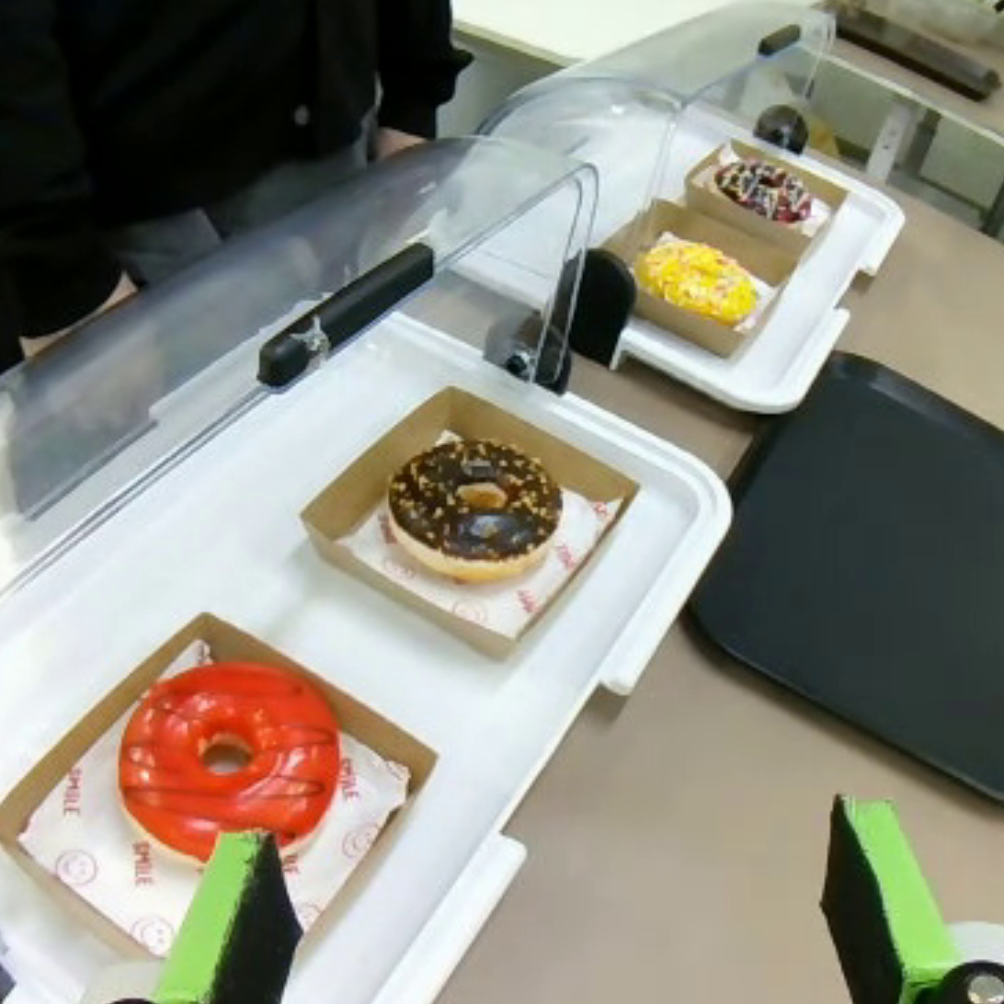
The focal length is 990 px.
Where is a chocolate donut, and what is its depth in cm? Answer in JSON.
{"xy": [475, 508], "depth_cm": 52.4}
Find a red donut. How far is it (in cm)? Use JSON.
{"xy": [255, 710], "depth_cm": 40.3}
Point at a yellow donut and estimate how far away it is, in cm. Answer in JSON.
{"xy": [688, 274], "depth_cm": 72.3}
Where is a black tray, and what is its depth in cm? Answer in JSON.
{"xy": [903, 572], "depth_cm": 59.9}
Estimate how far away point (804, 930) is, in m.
0.43
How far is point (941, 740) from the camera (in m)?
0.52
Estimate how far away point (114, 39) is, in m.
0.51
